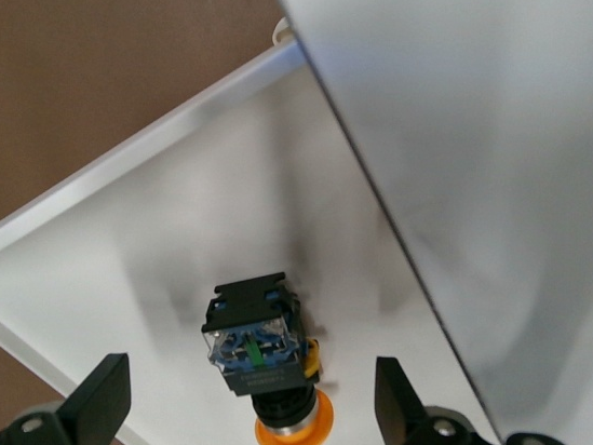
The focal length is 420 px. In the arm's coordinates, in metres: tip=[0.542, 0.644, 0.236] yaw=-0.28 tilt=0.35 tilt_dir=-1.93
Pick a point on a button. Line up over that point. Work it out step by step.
Button: pixel (259, 346)
Where the gripper would land: (256, 361)
Error right in the picture ≈ 0.002 m
Error up in the picture ≈ 0.008 m
Picture right, in the arm's axes = (cos(yaw), sin(yaw)) = (cos(-0.28), sin(-0.28)) = (0.961, -0.276)
Picture up, in the arm's axes = (-sin(yaw), cos(yaw)) = (0.276, 0.961)
Move = error right · picture right + error up · picture up = 0.002 · (0.961, -0.276) + 0.008 · (0.276, 0.961) = (0.004, 0.007) m
Target = tip + move = (0.542, 0.644) + (0.004, 0.007) = (0.546, 0.651) m
Distance to move = √(0.004² + 0.007²) = 0.008 m
Lined up already (within 0.02 m)? 0.008 < 0.02, so yes
